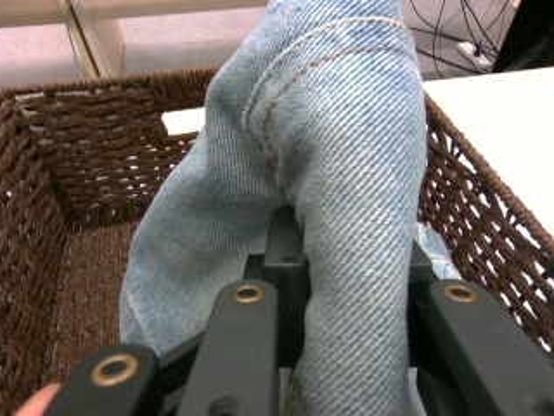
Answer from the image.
**Question:** How far is the spot at 542,61 from where the picture was taken?
**Answer:** Approx. 1.295 meters

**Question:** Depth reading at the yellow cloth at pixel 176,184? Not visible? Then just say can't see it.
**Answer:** can't see it

**Question:** Where in the image can you see the denim garment? Not visible? Then just say can't see it.
**Answer:** 331,146

